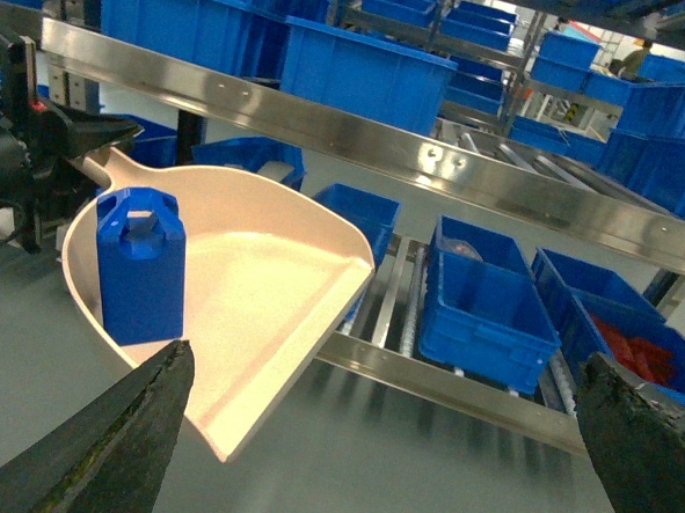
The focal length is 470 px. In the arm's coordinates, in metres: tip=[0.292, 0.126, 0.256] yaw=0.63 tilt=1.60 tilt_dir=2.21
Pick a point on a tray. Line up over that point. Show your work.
Tray: at (266, 293)
Where the gripper would land: below the image
Error right in the image ≈ -0.040 m
Error up in the image ≈ 0.216 m
Image right, in the arm's axes = (cos(yaw), sin(yaw)) = (cos(0.63), sin(0.63)) = (0.808, 0.589)
Image up, in the arm's axes = (-sin(yaw), cos(yaw)) = (-0.589, 0.808)
Move = error right × image right + error up × image up = -0.040 × (0.808, 0.589) + 0.216 × (-0.589, 0.808) = (-0.160, 0.151) m
New position = tip + move = (0.292, 0.126) + (-0.160, 0.151) = (0.132, 0.277) m
Length of the move = √((-0.160)² + 0.151²) = 0.220 m
Lined up before the move (within 0.02 m)? 0.220 ≥ 0.02, so no
